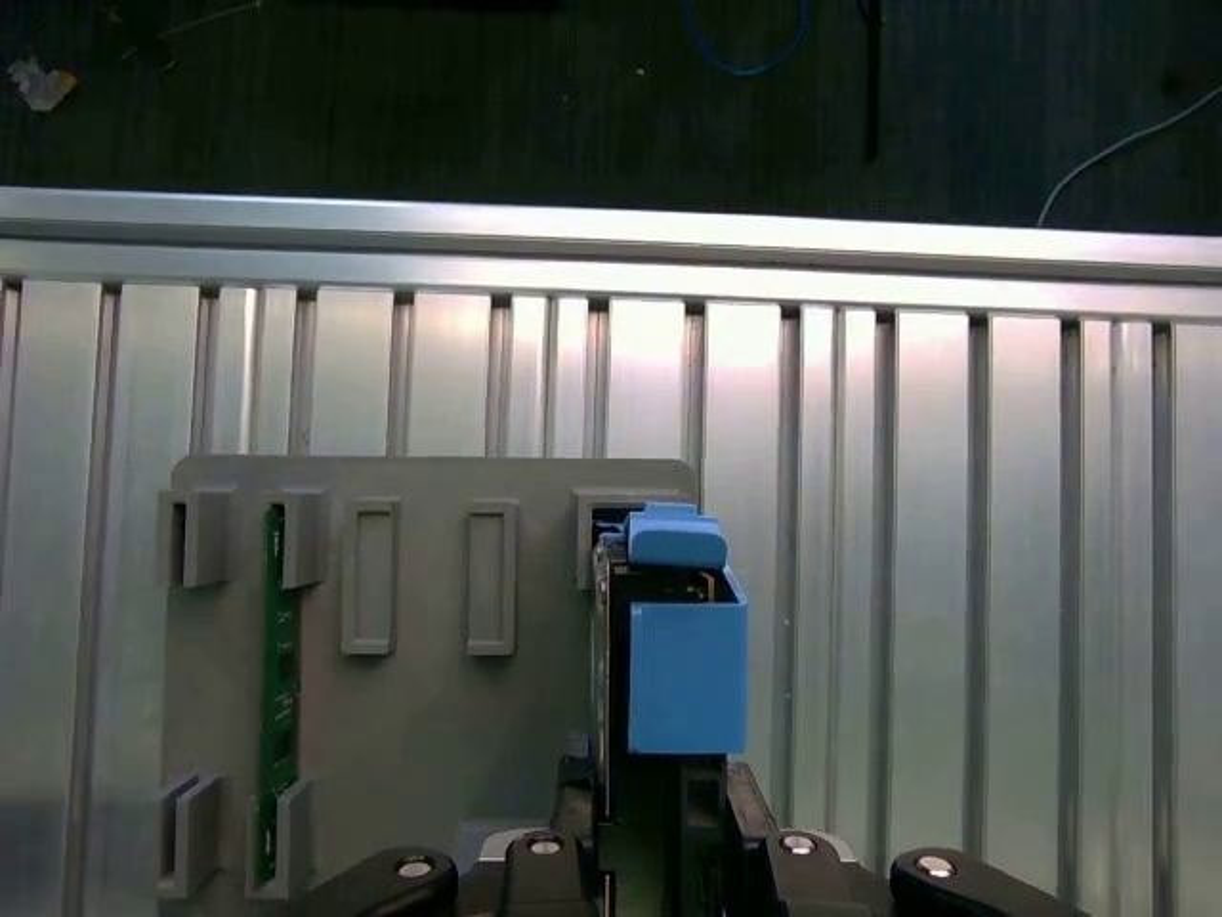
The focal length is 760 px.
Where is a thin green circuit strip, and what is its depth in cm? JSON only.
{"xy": [281, 629], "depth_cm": 27.7}
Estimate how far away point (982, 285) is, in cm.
31.5
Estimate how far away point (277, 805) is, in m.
0.269
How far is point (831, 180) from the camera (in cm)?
116.4
